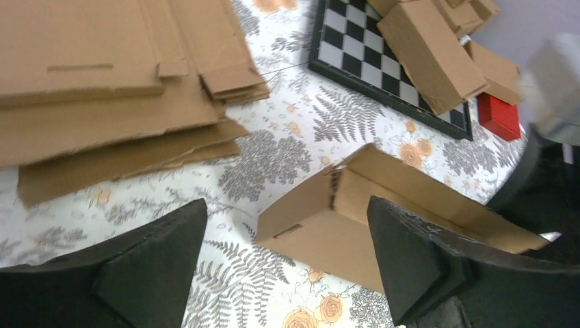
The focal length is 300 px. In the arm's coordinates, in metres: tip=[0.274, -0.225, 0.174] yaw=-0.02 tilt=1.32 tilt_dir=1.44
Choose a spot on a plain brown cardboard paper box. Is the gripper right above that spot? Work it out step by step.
Plain brown cardboard paper box: pixel (53, 178)
Going straight down, the gripper lands at: (219, 248)
Gap right in the image ≈ -0.136 m
Gap up in the image ≈ 0.036 m
Image right, in the arm's axes = (cos(yaw), sin(yaw)) = (cos(-0.02), sin(-0.02)) = (1.000, -0.020)
Image up, in the arm's axes = (-sin(yaw), cos(yaw)) = (0.020, 1.000)
Move = gap right × image right + gap up × image up = -0.136 × (1.000, -0.020) + 0.036 × (0.020, 1.000) = (-0.135, 0.039) m
Goal = tip + move = (0.274, -0.225) + (-0.135, 0.039) = (0.139, -0.186) m
Length of the move = √((-0.135)² + 0.039²) = 0.141 m
Lined up (within 0.02 m)? 0.141 ≥ 0.02, so no
